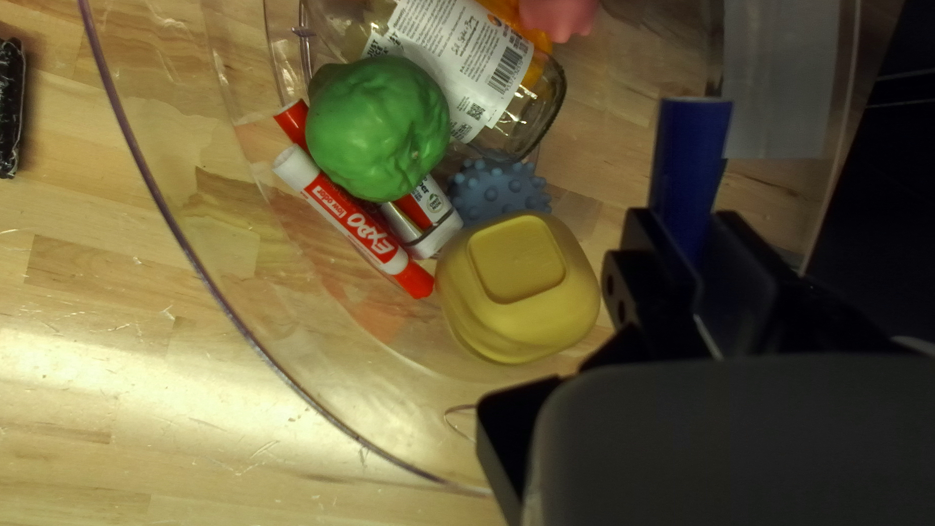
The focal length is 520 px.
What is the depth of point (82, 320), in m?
0.362
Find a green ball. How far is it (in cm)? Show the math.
Location: (378, 132)
Endpoints: (306, 141), (448, 118)
Size in the image = sqrt((448 - 306)^2 + (141 - 118)^2) = 144 px
True size ≈ 7.1 cm
Depth = focal length * true size / size in the image = 520 * 7.1 / 144 = 25.6 cm
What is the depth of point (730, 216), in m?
0.140
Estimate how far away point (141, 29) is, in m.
0.340
